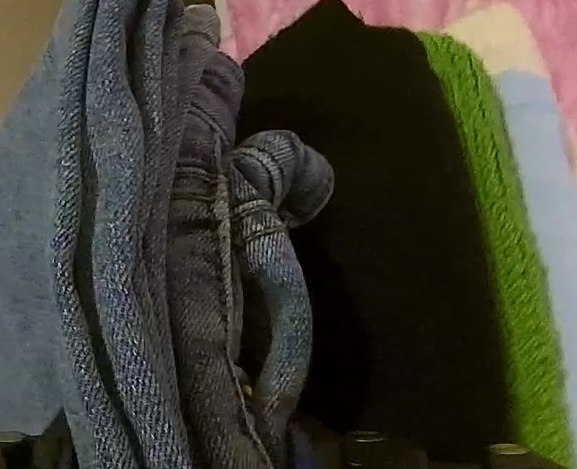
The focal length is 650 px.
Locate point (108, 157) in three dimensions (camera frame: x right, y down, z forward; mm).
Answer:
(-28, -12, 99)

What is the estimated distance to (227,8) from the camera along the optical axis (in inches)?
20.45

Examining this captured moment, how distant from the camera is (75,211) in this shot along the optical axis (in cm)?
9.9

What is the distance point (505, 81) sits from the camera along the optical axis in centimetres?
26.1

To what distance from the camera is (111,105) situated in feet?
0.332

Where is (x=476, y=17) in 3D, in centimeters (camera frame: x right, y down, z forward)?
(10.2, -11.4, 32.2)

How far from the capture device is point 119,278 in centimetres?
9.4

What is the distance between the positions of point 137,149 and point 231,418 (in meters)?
0.046

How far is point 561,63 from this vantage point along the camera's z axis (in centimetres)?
31.0

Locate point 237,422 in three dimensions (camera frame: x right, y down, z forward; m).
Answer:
(-0.008, 0.030, 0.101)

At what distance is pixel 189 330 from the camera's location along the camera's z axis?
0.103 m

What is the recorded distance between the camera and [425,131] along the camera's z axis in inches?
7.59

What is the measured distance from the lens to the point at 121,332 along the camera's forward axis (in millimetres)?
93
